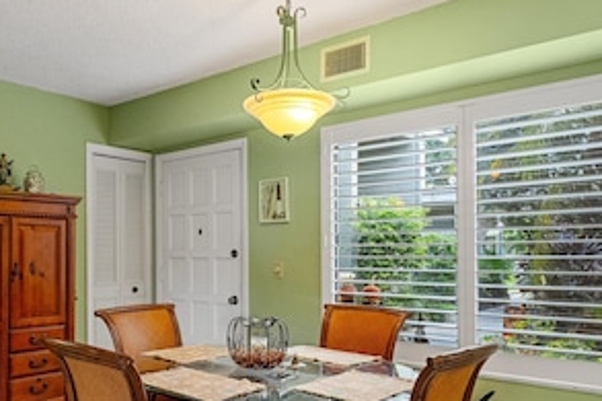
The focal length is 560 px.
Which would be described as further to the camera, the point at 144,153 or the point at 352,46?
the point at 144,153

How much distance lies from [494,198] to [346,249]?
37.2 inches

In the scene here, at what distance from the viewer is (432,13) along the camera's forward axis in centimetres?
318

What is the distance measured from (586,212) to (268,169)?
200 cm

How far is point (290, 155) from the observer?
13.6 feet

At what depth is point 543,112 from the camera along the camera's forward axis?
3320 mm

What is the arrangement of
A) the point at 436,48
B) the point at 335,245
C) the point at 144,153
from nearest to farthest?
the point at 436,48
the point at 335,245
the point at 144,153

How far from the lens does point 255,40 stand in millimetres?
3483

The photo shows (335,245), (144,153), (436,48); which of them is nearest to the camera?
(436,48)

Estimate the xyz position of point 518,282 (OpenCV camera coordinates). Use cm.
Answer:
(111, 46, 327)

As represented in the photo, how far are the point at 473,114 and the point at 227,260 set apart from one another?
200 cm

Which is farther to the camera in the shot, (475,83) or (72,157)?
(72,157)

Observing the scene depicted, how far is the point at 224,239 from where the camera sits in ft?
14.5

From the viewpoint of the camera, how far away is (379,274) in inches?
146

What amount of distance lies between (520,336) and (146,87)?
299 cm

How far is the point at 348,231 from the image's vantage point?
12.7ft

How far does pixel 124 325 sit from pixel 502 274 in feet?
6.80

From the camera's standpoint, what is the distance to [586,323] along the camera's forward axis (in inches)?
122

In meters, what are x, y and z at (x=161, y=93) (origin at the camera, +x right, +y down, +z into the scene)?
(-1.11, -0.83, 4.34)

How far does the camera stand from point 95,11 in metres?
2.90

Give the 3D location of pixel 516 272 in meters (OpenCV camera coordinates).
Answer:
(1.10, 0.40, 3.28)

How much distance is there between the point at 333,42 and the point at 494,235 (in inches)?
55.4
